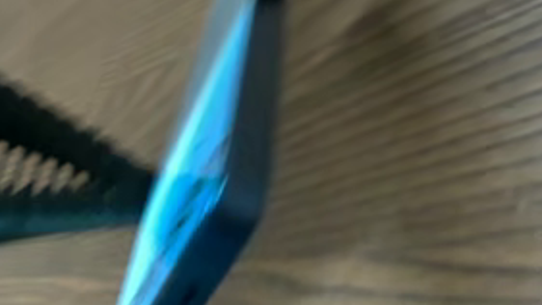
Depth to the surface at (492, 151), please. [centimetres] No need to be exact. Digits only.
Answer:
22
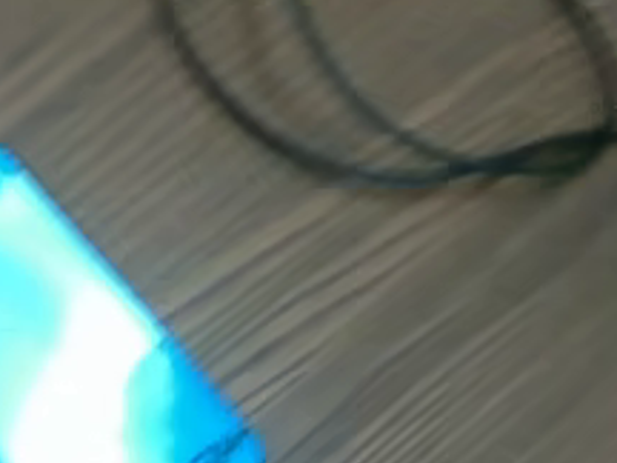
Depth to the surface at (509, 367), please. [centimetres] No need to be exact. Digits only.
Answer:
37
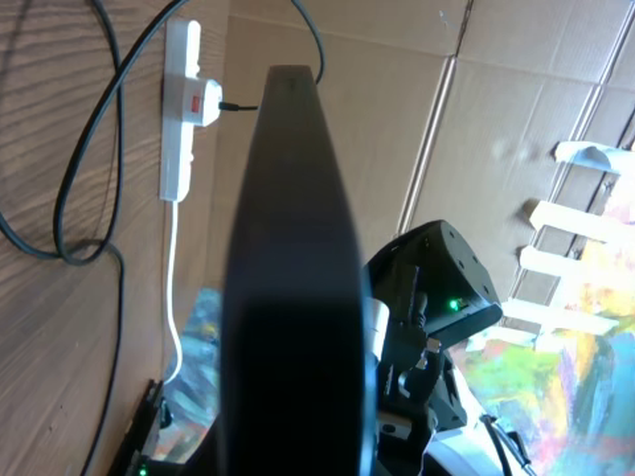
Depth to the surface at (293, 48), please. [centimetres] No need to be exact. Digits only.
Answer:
83
